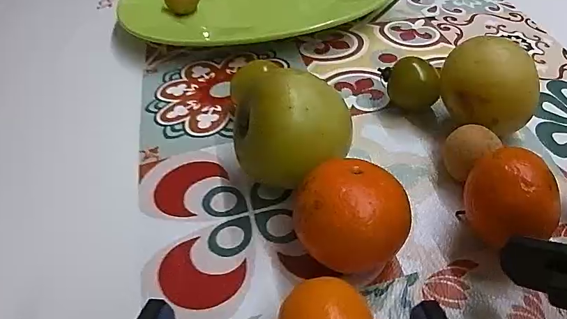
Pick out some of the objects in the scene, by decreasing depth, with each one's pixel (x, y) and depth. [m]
small green fruit: [413, 84]; 0.194 m
green apple: [492, 82]; 0.165 m
small brown round fruit: [466, 144]; 0.164 m
green apple: [292, 121]; 0.150 m
orange fruit: [509, 192]; 0.133 m
orange fruit: [351, 216]; 0.133 m

